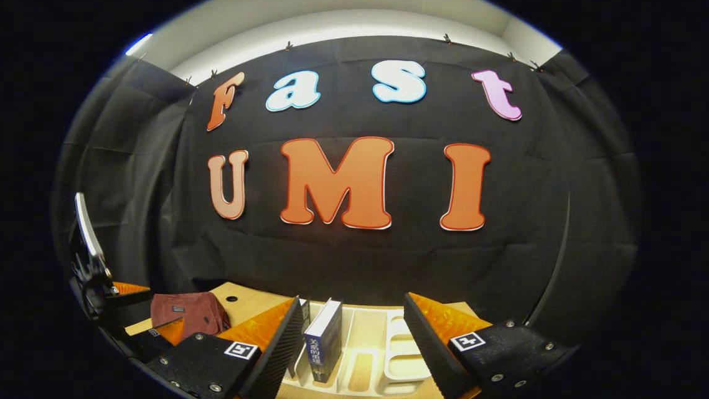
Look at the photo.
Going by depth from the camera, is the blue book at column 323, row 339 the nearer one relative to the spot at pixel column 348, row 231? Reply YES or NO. YES.
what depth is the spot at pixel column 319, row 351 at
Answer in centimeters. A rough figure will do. About 24cm.
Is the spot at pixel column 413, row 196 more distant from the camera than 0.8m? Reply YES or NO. NO.
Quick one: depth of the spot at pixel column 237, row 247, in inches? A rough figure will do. About 28in.
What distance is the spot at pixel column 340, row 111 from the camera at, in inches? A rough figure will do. About 23in.
